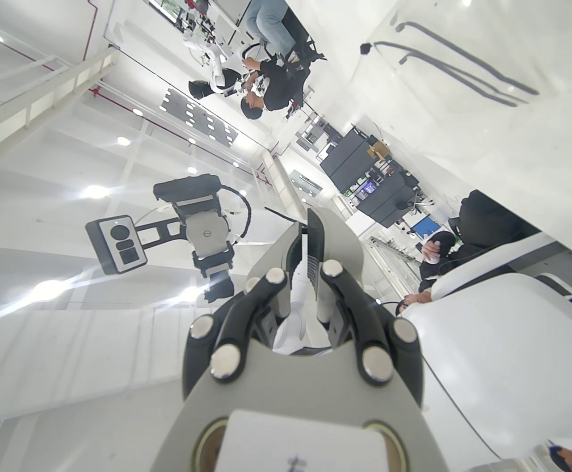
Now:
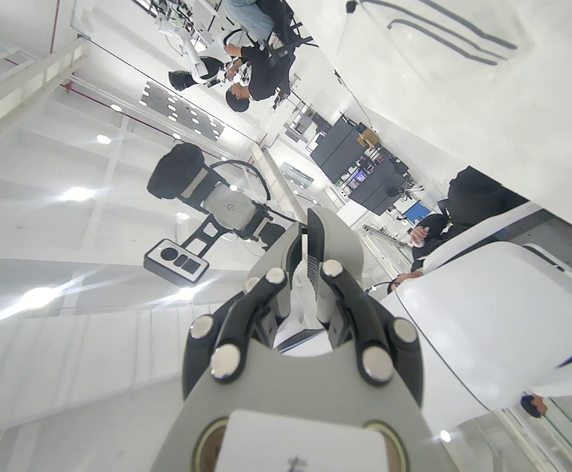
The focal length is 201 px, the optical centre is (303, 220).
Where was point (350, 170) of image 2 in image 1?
[359, 181]
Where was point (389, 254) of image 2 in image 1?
[396, 267]
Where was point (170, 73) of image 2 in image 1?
[190, 82]
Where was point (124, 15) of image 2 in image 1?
[151, 27]
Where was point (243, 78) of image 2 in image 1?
[259, 89]
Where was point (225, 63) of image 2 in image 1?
[242, 75]
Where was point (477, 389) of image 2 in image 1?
[485, 430]
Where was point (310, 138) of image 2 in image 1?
[321, 147]
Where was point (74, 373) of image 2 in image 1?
[75, 368]
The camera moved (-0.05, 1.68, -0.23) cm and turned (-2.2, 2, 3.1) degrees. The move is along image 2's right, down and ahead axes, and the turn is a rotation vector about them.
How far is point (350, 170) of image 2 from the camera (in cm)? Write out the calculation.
Same point in image 1: (359, 181)
Lens distortion: small
Corrected for the turn = (359, 181) rotated by (2.2, -2, -3.1) degrees = (350, 171)
Shift in y = 171 - 170 = 1 px, too small to triangulate
Depth ≈ 470.5 cm
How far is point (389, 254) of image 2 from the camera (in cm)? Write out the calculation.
Same point in image 1: (396, 267)
Lens distortion: small
Corrected for the turn = (396, 267) rotated by (2.2, -2, -3.1) degrees = (389, 253)
Shift in y = 253 - 254 = -1 px, too small to triangulate
Depth ≈ 634.1 cm
